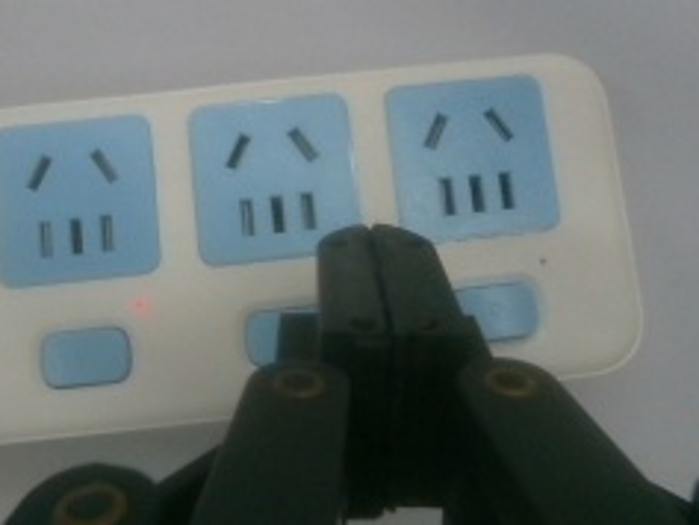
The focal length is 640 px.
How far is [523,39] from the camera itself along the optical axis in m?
0.173

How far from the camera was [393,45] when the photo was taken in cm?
17.0

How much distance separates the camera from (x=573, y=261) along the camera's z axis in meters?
0.136

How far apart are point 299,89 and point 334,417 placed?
0.087 meters

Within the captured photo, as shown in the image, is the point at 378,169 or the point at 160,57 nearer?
the point at 378,169

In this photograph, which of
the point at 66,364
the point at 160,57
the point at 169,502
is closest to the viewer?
the point at 169,502

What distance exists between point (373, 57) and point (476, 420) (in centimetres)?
12.4

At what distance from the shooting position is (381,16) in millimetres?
170

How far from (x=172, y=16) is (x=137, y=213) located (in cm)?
6.6

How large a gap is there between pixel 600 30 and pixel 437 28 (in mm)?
44

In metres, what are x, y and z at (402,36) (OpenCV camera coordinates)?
(0.014, -0.060, 0.170)

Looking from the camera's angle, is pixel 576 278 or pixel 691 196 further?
pixel 691 196

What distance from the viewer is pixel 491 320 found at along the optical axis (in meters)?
0.133

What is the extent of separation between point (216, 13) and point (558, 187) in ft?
0.323

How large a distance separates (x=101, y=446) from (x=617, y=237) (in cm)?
12.8

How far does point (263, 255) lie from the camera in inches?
5.17

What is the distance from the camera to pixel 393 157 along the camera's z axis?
0.135m

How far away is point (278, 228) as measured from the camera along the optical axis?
0.433ft

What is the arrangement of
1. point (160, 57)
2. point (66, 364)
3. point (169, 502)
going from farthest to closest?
1. point (160, 57)
2. point (66, 364)
3. point (169, 502)

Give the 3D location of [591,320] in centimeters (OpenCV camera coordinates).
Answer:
(5.0, 1.2, 13.6)

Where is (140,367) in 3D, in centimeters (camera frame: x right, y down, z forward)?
(-4.2, 2.1, 12.8)

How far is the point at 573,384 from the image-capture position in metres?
0.166
